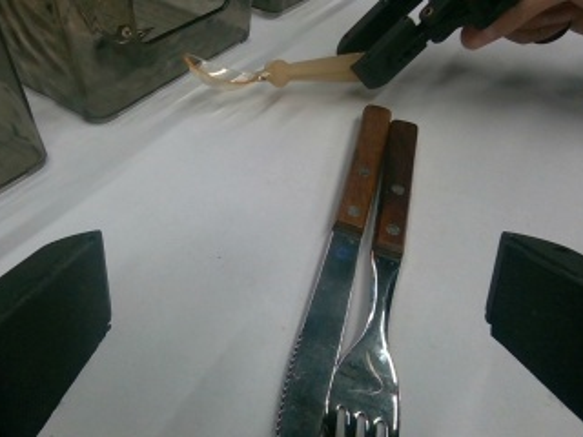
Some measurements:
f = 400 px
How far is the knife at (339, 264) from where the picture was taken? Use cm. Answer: 16.4cm.
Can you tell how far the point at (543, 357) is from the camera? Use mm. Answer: 74mm.
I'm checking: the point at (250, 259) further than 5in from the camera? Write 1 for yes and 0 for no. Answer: 1
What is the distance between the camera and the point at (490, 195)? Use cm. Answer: 21.8cm.
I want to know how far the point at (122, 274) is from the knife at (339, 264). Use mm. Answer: 87mm.
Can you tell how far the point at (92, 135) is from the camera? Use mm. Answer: 200mm.
